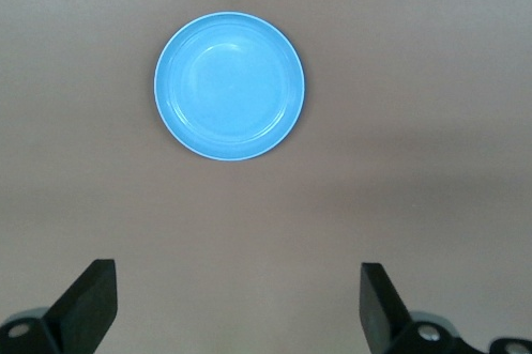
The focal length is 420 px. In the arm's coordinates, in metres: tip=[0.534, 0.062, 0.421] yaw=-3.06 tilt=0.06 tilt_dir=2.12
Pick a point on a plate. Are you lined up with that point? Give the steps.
Plate: pixel (229, 77)
Spot straight below the gripper: (250, 111)
Gap right in the image ≈ -0.028 m
Gap up in the image ≈ 0.047 m
Image right, in the arm's axes = (cos(yaw), sin(yaw)) = (cos(-3.06), sin(-3.06)) = (-0.997, -0.082)
Image up, in the arm's axes = (-sin(yaw), cos(yaw)) = (0.082, -0.997)
Move = gap right * image right + gap up * image up = -0.028 * (-0.997, -0.082) + 0.047 * (0.082, -0.997) = (0.032, -0.045) m
New position = tip + move = (0.534, 0.062) + (0.032, -0.045) = (0.566, 0.017) m
Distance to move = sqrt(0.032^2 + (-0.045)^2) = 0.055 m
Lined up (within 0.02 m)? 0.055 >= 0.02, so no
